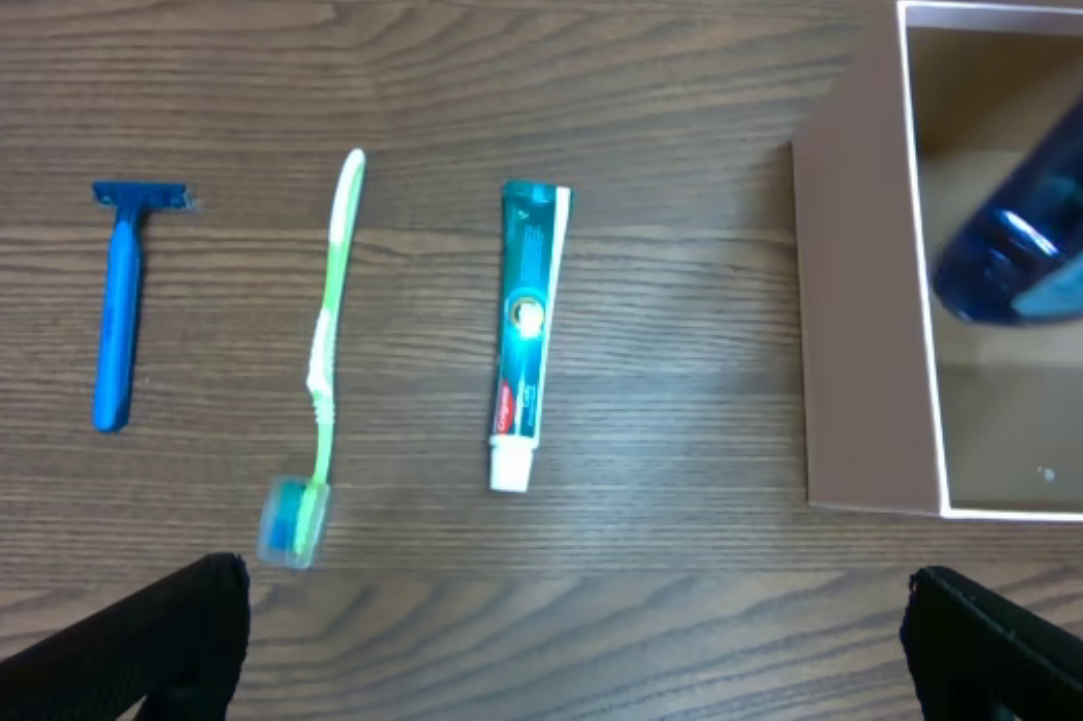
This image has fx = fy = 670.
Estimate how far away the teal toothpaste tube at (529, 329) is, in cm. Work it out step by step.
Real size ≈ 14.5 cm
Endpoints: (521, 489), (537, 182)
Size in the image = √((537 - 521)² + (489 - 182)²) = 307 px
Distance = focal length × real size / size in the image = 670 × 14.5 / 307 = 31.6 cm
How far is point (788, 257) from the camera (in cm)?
33.1
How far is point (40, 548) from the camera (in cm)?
27.9
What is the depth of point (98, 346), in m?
0.297
